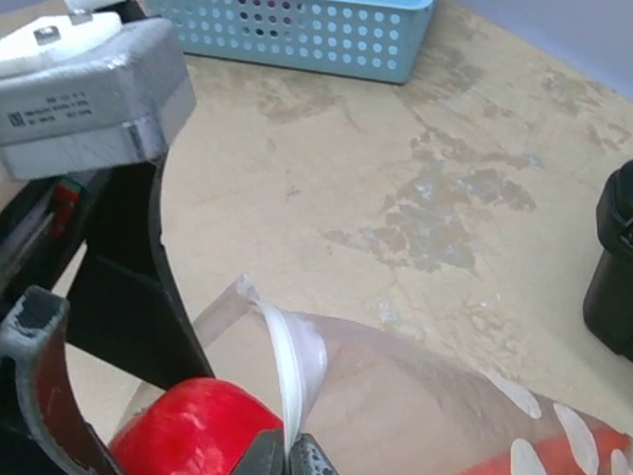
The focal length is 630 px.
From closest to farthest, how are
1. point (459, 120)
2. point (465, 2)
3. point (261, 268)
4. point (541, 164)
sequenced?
point (261, 268) → point (541, 164) → point (459, 120) → point (465, 2)

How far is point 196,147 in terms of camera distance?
57.4cm

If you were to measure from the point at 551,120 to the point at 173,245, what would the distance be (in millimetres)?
365

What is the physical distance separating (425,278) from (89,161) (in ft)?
1.143

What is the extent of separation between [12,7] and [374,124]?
1.651 feet

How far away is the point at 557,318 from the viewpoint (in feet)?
1.429

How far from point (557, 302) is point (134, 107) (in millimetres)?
380

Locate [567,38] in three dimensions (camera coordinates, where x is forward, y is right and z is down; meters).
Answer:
(0.667, 0.258, -0.205)

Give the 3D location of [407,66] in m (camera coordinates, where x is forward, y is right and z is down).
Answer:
(0.618, 0.087, -0.163)

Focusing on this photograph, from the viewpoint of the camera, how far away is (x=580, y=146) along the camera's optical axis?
566 mm

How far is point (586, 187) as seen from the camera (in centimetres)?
52.7

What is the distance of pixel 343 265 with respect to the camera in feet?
1.548

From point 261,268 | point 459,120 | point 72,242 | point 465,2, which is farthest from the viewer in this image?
point 465,2

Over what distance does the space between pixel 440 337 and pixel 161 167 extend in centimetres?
25.8

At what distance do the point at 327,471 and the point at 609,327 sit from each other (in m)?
0.352

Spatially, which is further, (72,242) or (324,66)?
(324,66)

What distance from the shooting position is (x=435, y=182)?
536 mm

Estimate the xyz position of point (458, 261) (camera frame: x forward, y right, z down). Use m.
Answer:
(0.473, 0.106, 0.018)

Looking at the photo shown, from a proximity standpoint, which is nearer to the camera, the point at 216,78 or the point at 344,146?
the point at 344,146

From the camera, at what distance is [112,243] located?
24.0cm

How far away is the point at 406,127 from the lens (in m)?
0.588

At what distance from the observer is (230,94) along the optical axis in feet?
2.073

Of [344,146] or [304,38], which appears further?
[304,38]
